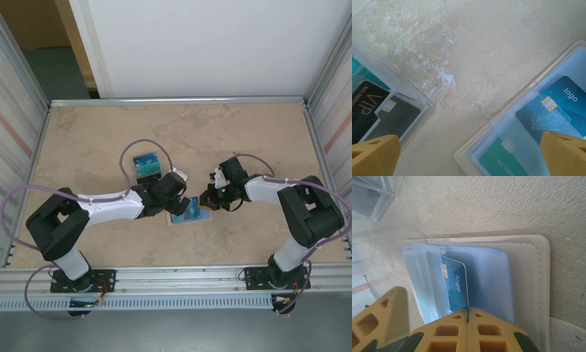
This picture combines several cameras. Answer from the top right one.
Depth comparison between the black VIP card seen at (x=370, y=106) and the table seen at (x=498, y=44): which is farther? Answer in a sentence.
In terms of distance to the camera, between the black VIP card seen at (x=370, y=106) and the table seen at (x=498, y=44) the larger belongs to the table.
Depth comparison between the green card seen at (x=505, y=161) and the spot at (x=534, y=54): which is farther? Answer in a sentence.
In terms of distance to the camera, between the green card seen at (x=505, y=161) and the spot at (x=534, y=54) the larger belongs to the spot at (x=534, y=54).
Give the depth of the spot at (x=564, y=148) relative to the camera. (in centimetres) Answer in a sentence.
The spot at (x=564, y=148) has a depth from the camera of 7.2cm.
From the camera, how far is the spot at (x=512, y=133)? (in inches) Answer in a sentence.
Measured from the camera, the spot at (x=512, y=133) is 4.8in away.
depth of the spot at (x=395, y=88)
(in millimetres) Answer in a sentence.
Measured from the camera, the spot at (x=395, y=88) is 116mm away.
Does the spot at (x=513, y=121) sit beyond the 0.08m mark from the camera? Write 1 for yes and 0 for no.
1
